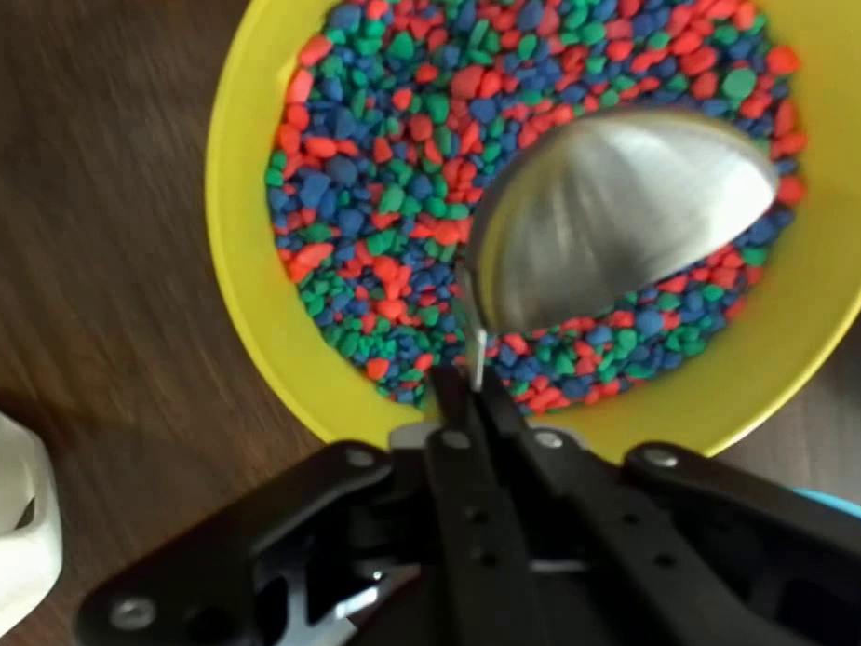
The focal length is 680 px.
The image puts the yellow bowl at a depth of 20.2 cm.
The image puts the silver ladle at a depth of 12.6 cm.
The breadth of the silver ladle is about 3.4 cm.
